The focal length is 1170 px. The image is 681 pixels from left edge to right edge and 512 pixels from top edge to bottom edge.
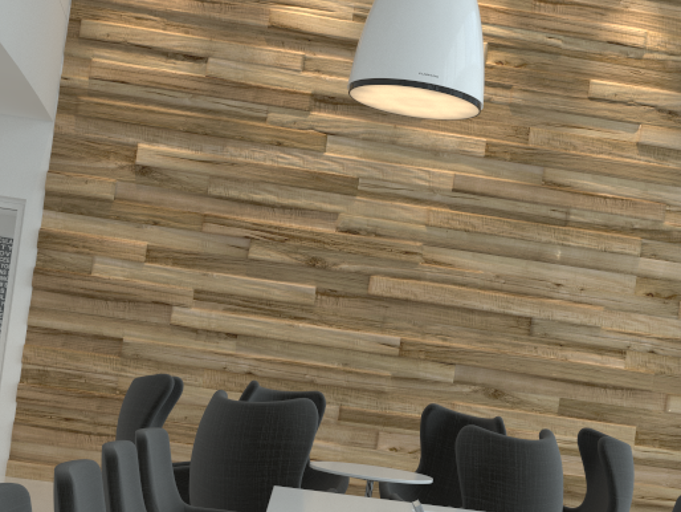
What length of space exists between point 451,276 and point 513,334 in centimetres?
76

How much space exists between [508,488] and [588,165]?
5088 mm

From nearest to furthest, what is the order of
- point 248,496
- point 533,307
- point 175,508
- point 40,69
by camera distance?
point 175,508 → point 248,496 → point 40,69 → point 533,307

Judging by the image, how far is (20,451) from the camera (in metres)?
10.4

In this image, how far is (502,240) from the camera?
34.3ft

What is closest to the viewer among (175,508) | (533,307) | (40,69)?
(175,508)

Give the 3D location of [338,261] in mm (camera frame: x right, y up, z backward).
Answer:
(-13, -57, -10461)

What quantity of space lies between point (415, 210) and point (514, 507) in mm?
4798

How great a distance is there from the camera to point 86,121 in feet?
34.9

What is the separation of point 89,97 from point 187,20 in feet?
3.57

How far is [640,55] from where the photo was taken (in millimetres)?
10622

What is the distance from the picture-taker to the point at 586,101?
1058 cm

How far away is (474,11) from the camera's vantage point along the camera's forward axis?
7.55 meters

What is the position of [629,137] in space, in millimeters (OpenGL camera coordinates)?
(2611, 1071, -10568)

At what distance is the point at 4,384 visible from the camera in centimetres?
1044

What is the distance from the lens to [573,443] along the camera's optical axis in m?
10.3

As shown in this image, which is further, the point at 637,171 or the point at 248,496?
the point at 637,171

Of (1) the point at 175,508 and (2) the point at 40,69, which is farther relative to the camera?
(2) the point at 40,69

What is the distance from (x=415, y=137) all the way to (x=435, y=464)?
3.14m

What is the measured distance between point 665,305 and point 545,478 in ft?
15.5

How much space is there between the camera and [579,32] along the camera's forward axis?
34.8ft

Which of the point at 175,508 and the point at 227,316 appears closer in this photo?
the point at 175,508

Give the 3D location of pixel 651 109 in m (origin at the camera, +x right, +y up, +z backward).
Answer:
(2.80, 1.32, -10.56)
